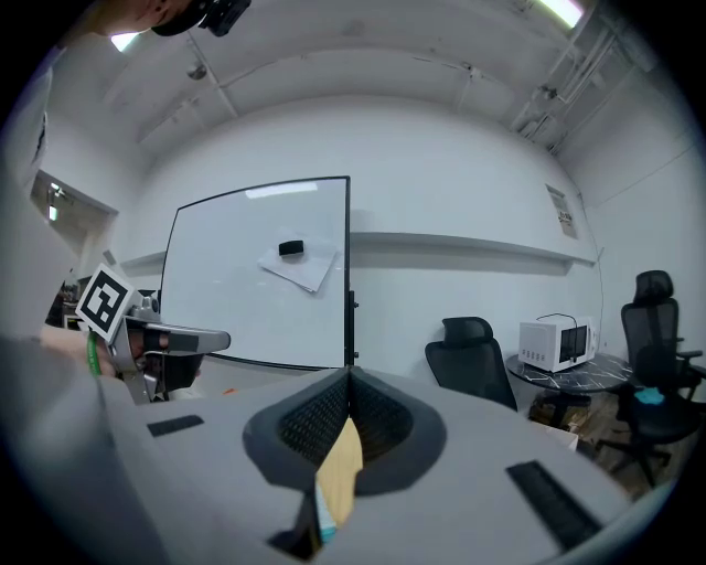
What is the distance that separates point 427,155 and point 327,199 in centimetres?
82.3

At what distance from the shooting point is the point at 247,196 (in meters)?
0.711

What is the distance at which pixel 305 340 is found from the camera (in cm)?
63.0

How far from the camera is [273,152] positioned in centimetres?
92.5

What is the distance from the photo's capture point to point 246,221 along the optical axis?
693 millimetres

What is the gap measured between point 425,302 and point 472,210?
0.652 m

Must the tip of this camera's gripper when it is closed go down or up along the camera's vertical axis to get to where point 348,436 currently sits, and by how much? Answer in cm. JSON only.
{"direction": "down", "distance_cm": 33.9}

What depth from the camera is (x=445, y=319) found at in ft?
2.765

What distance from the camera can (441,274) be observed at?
94.5 cm

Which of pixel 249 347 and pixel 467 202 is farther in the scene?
pixel 467 202

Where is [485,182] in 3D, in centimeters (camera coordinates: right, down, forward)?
(93.8, -73.0, 88.0)

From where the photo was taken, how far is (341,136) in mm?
935

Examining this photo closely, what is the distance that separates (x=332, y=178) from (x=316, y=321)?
2.181ft

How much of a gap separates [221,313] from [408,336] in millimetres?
970

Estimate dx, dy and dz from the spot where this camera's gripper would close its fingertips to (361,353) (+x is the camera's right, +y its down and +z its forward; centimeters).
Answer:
(5.3, 32.8, 79.1)

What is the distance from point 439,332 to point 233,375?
131.2cm

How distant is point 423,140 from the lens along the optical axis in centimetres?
92.9

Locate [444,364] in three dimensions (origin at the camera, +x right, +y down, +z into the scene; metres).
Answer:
(0.449, 0.390, 0.720)

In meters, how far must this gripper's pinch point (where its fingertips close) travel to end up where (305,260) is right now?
0.610

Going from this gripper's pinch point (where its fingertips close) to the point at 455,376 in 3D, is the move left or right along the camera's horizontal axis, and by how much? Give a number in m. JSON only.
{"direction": "right", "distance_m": 0.502}

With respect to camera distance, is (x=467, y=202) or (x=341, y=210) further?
(x=467, y=202)

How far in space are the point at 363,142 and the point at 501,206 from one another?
1037 millimetres

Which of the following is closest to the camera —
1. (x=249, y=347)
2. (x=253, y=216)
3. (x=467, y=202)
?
(x=249, y=347)

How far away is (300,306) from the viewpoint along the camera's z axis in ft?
2.120

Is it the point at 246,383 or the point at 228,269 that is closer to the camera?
the point at 228,269

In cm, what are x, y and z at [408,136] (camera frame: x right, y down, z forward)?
(40.3, -108.4, 93.4)

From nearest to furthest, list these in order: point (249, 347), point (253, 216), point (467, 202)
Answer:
point (249, 347), point (253, 216), point (467, 202)
